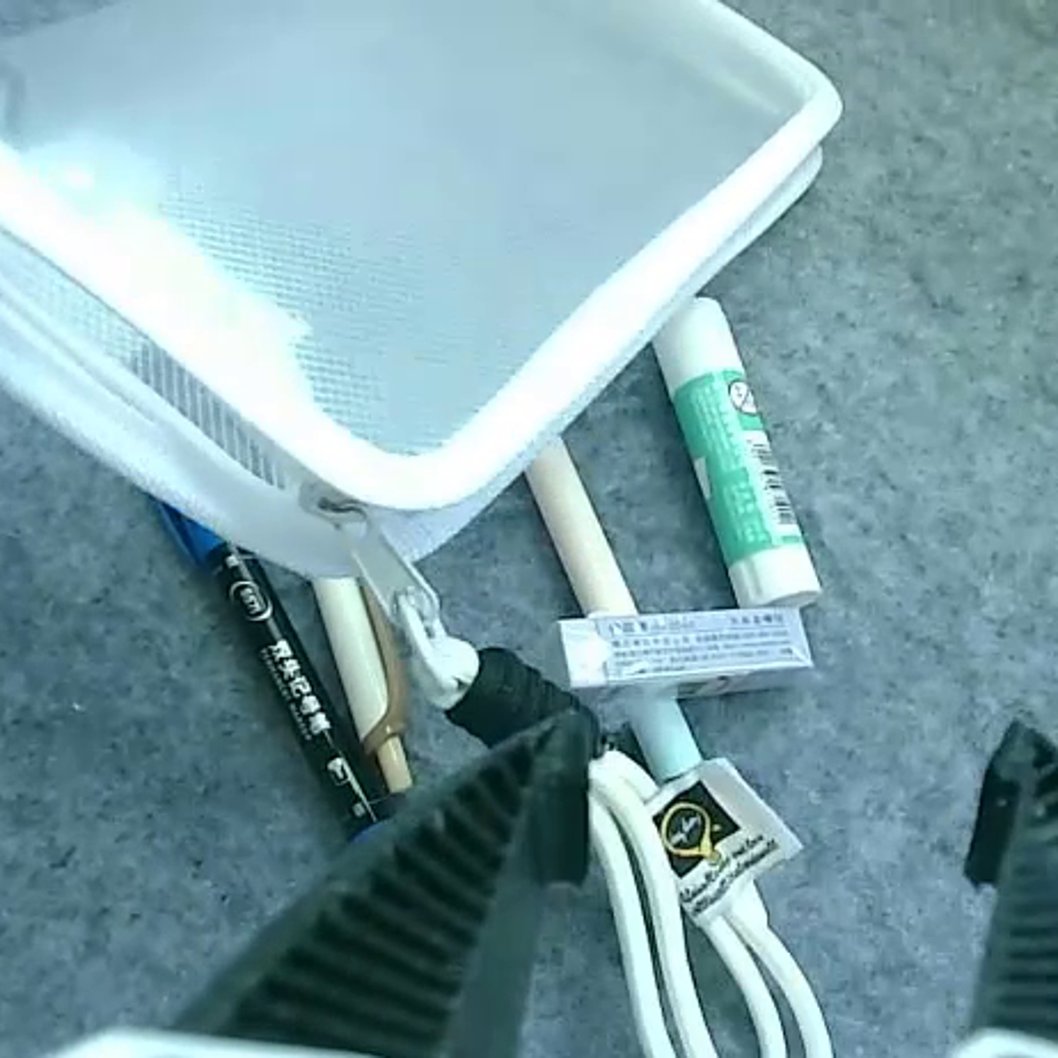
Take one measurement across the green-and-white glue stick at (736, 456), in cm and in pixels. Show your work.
Actual size ≈ 1.9 cm
Endpoints: (695, 470), (769, 445)
Size in the image = √((769 - 695)² + (470 - 445)²) = 78 px
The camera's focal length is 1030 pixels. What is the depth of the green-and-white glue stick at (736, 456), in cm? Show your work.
Depth = focal length · actual size / size in the image = 1030 · 1.9 / 78 = 25.1 cm
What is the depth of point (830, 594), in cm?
25.8
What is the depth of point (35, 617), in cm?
24.1
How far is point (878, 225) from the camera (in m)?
0.29
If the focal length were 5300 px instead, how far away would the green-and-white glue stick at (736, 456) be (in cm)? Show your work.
Depth = focal length · actual size / size in the image = 5300 · 1.9 / 78 = 129.1 cm
